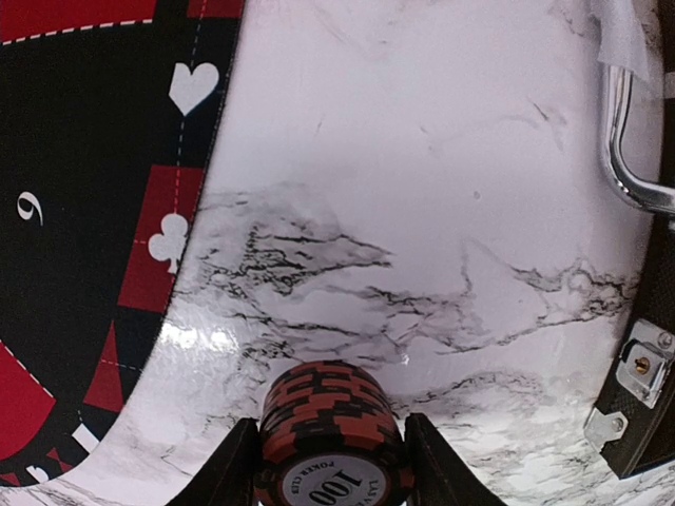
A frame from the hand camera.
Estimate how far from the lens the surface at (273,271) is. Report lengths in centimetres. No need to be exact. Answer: about 10 centimetres
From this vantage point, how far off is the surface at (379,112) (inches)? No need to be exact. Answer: about 4 inches
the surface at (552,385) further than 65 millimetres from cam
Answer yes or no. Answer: yes
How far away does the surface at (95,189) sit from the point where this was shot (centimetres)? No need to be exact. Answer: about 9 centimetres
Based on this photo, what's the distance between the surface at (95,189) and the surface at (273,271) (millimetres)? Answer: about 58 millimetres
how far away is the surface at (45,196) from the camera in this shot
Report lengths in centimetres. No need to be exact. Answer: about 9 centimetres
